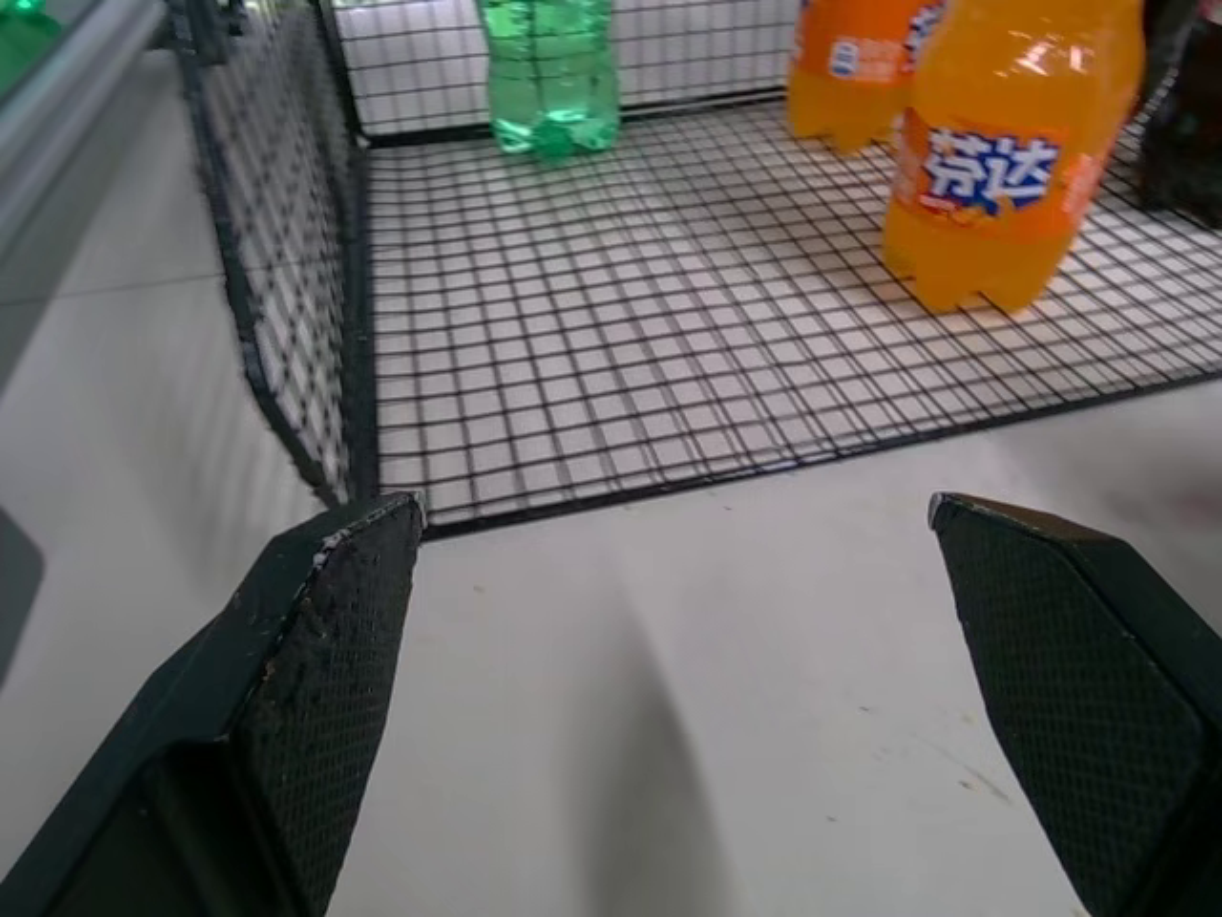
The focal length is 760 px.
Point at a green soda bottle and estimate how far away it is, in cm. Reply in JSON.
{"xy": [554, 81], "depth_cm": 31.2}
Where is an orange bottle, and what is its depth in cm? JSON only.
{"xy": [1024, 86], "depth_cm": 20.4}
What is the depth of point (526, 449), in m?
0.21
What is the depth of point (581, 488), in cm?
20.4
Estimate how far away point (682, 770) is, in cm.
14.8
